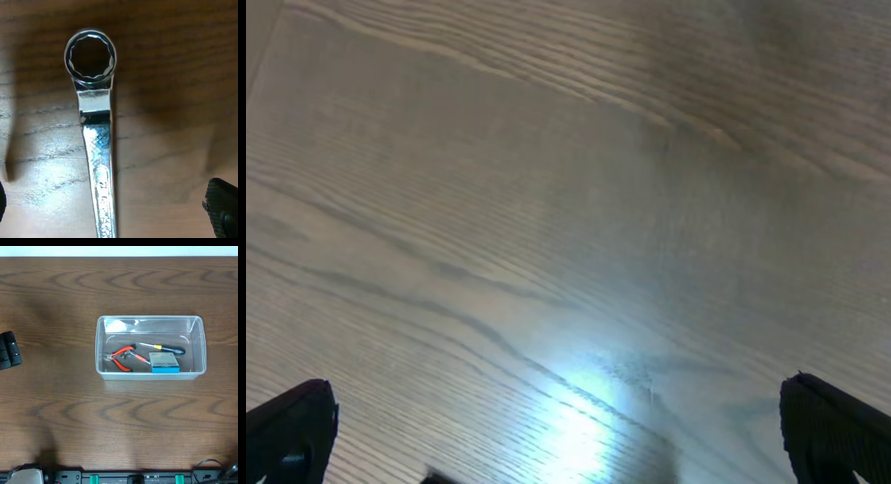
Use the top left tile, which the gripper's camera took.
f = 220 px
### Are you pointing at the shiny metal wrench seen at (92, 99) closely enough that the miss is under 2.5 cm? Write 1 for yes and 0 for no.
0

